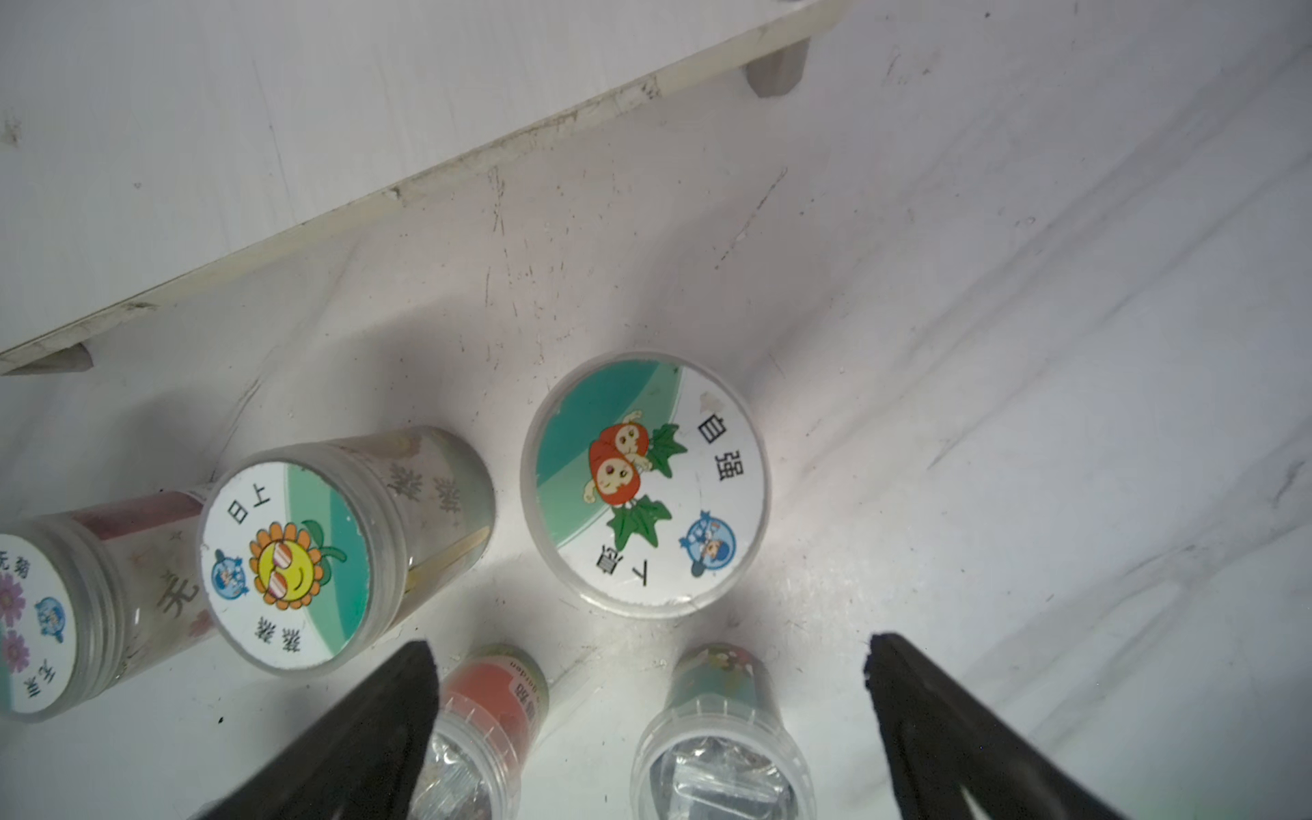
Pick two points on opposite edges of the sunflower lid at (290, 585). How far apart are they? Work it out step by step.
Real size ≈ 7.6 cm
Edges: (259, 462), (311, 667)
Size in pixels = sqrt((311 - 259)^2 + (667 - 462)^2) = 211 px
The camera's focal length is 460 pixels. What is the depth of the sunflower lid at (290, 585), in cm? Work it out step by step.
Distance = focal length * real size / size in pixels = 460 * 7.6 / 211 = 16.6 cm
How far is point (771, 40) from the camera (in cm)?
16.5
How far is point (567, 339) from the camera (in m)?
0.242
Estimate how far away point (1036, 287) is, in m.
0.203
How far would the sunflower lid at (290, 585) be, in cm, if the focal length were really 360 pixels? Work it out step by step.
Distance = focal length * real size / size in pixels = 360 * 7.6 / 211 = 13.0 cm
